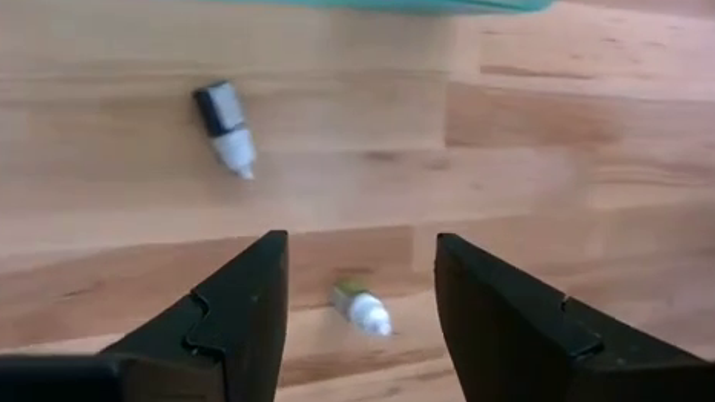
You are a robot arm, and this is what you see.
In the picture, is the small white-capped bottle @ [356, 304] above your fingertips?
Nope
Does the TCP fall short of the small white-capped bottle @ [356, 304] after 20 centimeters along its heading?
Nope
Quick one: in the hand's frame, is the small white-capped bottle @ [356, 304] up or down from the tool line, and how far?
9.3 centimeters down
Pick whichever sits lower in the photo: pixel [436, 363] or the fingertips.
Pixel [436, 363]
